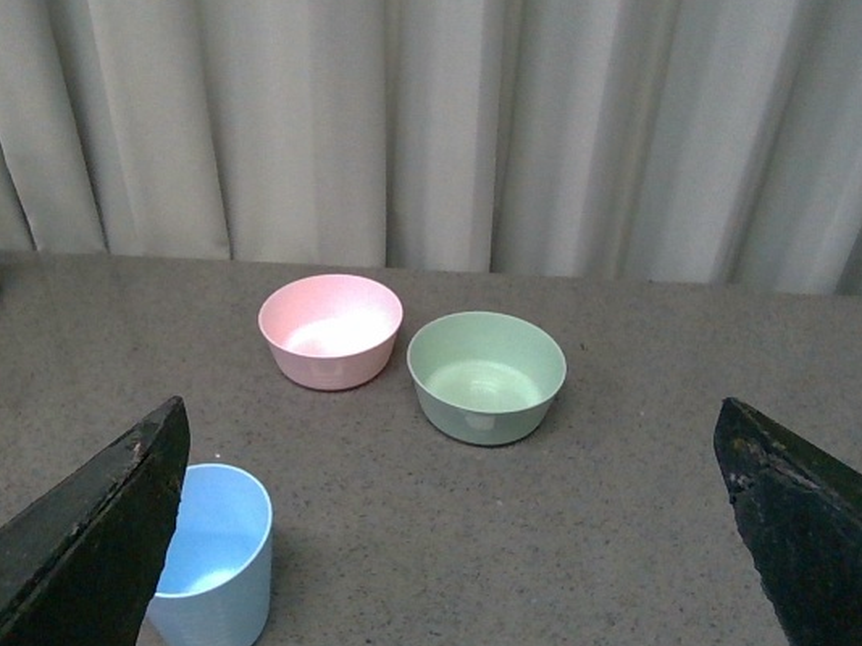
Q1. Is the gap between the fingertips and the blue cup smaller than 17 cm? Reply YES or NO.
A1. NO

